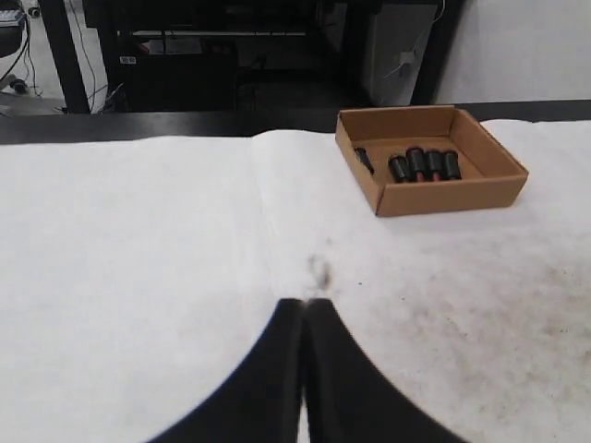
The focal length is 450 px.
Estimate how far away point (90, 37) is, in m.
2.140
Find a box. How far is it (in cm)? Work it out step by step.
Location: (480, 180)
Opposite edges: (348, 165), (511, 154)
Apparent span = √((511 - 348)² + (165 - 154)²) = 163 px
Physical span ≈ 17.4 cm
Depth = focal length × physical span / apparent span = 450 × 17.4 / 163 = 48.0 cm
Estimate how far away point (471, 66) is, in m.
1.355
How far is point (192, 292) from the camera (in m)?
0.358
